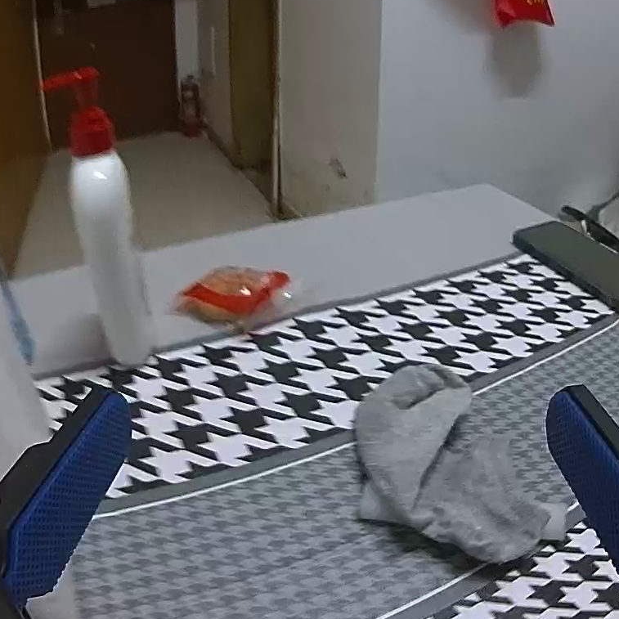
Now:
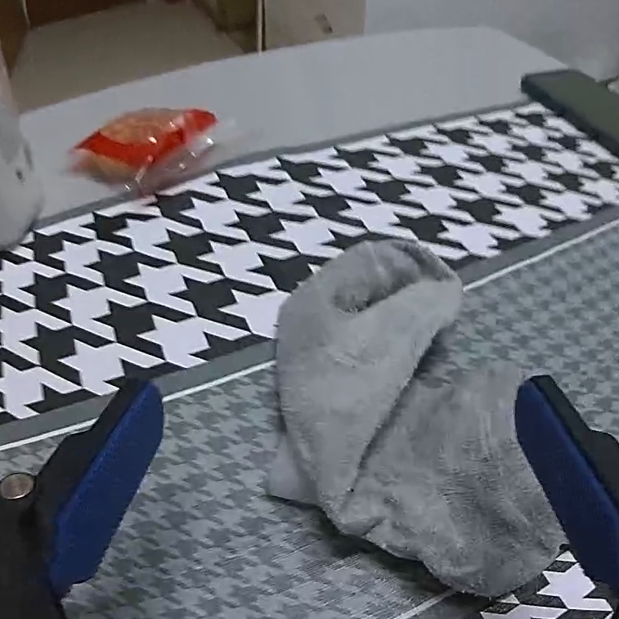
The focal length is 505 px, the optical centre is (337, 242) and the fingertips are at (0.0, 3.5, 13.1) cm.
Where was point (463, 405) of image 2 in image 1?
[475, 457]
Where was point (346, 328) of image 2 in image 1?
[400, 418]
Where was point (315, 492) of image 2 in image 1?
[392, 507]
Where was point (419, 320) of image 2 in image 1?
[445, 412]
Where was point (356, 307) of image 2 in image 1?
[406, 406]
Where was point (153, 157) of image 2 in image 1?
[250, 307]
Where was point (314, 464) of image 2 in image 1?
[391, 489]
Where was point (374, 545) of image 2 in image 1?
[428, 539]
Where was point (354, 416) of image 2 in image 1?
[413, 461]
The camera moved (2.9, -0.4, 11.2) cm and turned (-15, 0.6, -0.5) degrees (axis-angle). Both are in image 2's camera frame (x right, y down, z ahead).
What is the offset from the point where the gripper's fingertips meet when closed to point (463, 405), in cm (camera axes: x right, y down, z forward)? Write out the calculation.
In image 1: (475, 457)
Lens distortion: too large to triangulate
Depth by eye ≈ 14.5 cm
Right of the camera ≈ 3.8 cm
Down from the camera ≈ 5.0 cm
Offset = (right, down, depth) - fingertips = (3.8, 5.0, 14.5) - (0.0, 3.5, 13.1) = (3.8, 1.5, 1.4) cm
Is that point where the fingertips would close? maybe
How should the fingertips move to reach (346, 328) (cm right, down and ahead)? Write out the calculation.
In image 1: (400, 418)
Lens distortion: too large to triangulate
Depth by eye ≈ 16.7 cm
Right of the camera = (x - centre x) · depth / focal length = (346 - 337) · 16.7 / 505 = 0.3 cm
Down from the camera = (y - centre y) · depth / focal length = (328 - 242) · 16.7 / 505 = 2.8 cm
Offset = (right, down, depth) - fingertips = (0.3, 2.8, 16.7) - (0.0, 3.5, 13.1) = (0.3, -0.7, 3.6) cm
Is that point where the fingertips would close? no
